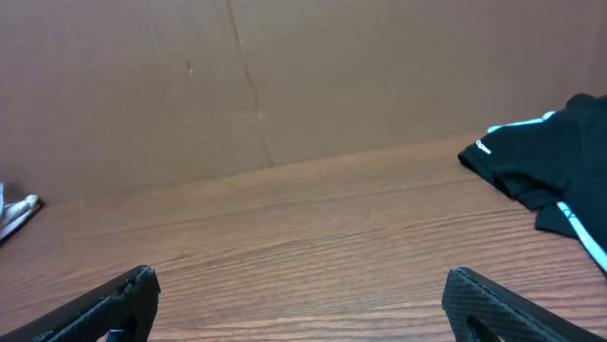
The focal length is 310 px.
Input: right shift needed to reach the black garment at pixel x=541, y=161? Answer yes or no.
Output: yes
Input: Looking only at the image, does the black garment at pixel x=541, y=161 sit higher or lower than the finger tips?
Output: higher
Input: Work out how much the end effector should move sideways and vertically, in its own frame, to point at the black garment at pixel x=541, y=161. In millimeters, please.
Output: right 307 and down 81
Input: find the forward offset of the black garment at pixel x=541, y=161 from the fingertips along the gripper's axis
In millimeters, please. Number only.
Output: 291
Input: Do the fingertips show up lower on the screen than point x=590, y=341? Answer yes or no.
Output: no
